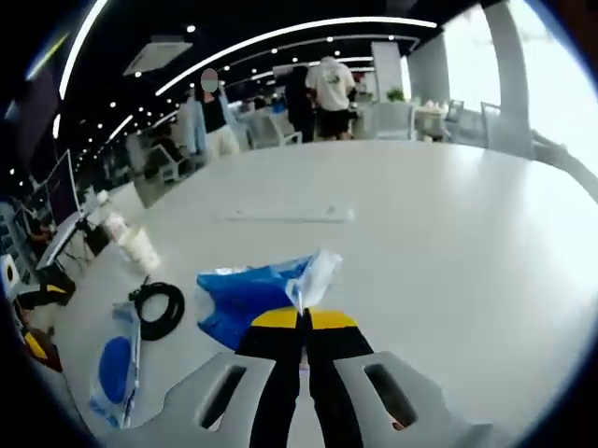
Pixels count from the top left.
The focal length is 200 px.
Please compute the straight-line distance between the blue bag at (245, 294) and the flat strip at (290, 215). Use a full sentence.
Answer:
The blue bag at (245, 294) and the flat strip at (290, 215) are 0.240 metres apart.
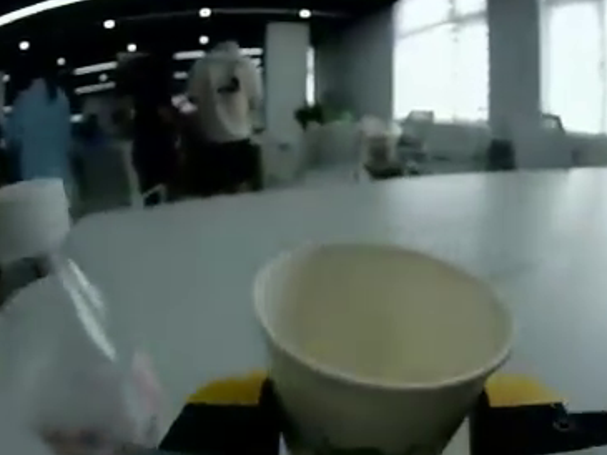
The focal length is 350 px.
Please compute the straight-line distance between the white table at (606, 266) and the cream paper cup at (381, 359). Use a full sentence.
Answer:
The white table at (606, 266) and the cream paper cup at (381, 359) are 0.442 metres apart.
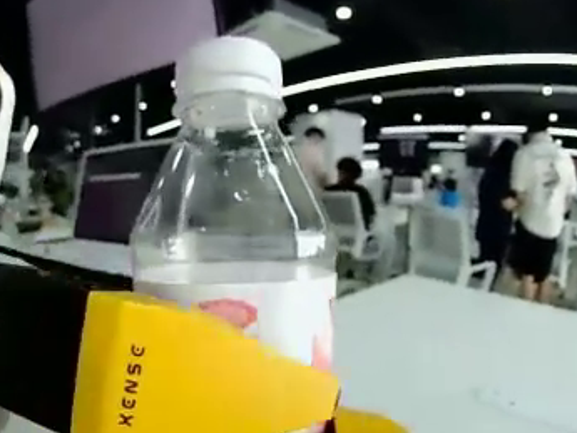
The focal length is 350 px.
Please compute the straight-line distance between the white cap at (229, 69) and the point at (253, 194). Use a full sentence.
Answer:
The white cap at (229, 69) and the point at (253, 194) are 0.035 metres apart.
